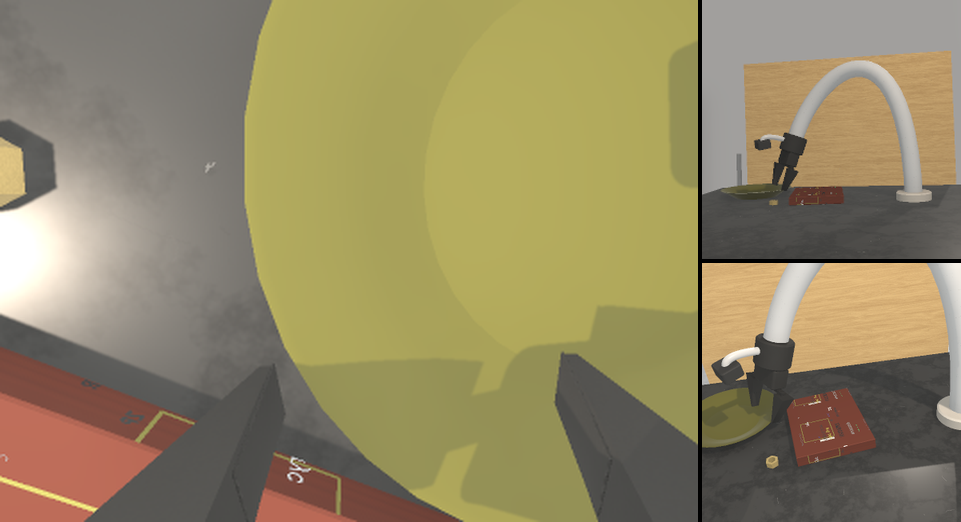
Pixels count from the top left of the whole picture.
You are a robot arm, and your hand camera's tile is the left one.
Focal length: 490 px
**Question:** Give me the depth of the plate at 620,152. In mm, please. Roughly is fine.
**Answer:** 132

**Question:** Give me the depth of the box at 40,460. In mm, please. Roughly is fine.
**Answer:** 127

**Question:** Give me the depth of the point at 475,259. In mm, please. Roughly is fine.
**Answer:** 137

**Question:** Give me the depth of the point at 384,293. In mm, please. Roughly is fine.
**Answer:** 131

**Question:** Give me the depth of the point at 18,351. In mm, please. Roughly is fine.
**Answer:** 145

